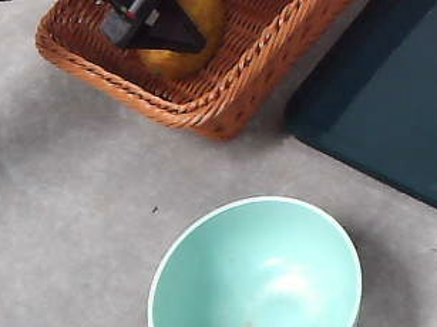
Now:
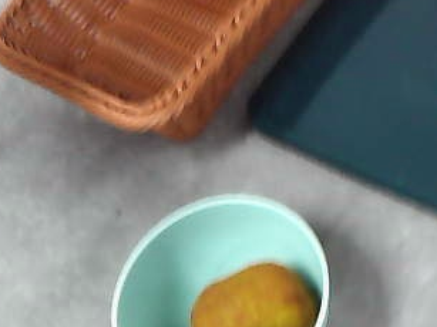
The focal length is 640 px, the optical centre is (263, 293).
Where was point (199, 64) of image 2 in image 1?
[242, 65]
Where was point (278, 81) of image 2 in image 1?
[316, 86]
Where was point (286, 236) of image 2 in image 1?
[320, 238]
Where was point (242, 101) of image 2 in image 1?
[280, 103]
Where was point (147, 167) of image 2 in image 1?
[184, 165]
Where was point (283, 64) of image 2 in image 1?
[322, 69]
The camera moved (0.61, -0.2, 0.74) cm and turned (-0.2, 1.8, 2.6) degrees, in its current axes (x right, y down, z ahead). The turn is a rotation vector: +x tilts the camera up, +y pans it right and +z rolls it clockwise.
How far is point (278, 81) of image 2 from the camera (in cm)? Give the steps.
Match in image 1: (316, 86)
Lens distortion: small
Without the rotation = (316, 86) rotated by (0.2, -1.8, -2.6) degrees = (286, 82)
Shift in x = 286 − 278 = 8 px, too small to triangulate
Estimated depth ≈ 44.5 cm
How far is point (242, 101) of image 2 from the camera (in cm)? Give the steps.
Match in image 1: (280, 103)
Lens distortion: small
Without the rotation = (280, 103) rotated by (0.2, -1.8, -2.6) degrees = (251, 100)
Shift in x = 251 − 242 = 9 px, too small to triangulate
Estimated depth ≈ 45.3 cm
